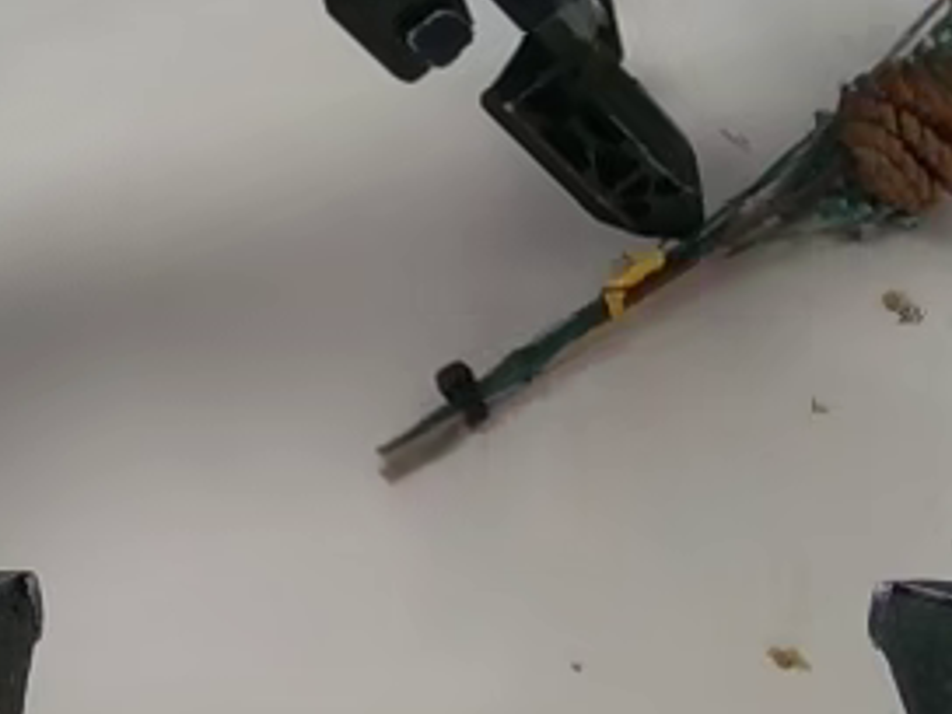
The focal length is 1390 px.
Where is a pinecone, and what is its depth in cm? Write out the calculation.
Position in the image: (918, 117)
Opposite edges: (900, 60), (944, 193)
Span in pixels = sqrt((944 - 900)^2 + (193 - 60)^2) = 140 px
Actual span ≈ 3.7 cm
Distance = focal length * actual span / span in pixels = 1390 * 3.7 / 140 = 36.7 cm
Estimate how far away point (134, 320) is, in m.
0.359
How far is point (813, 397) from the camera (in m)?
0.325
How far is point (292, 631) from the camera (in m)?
0.298
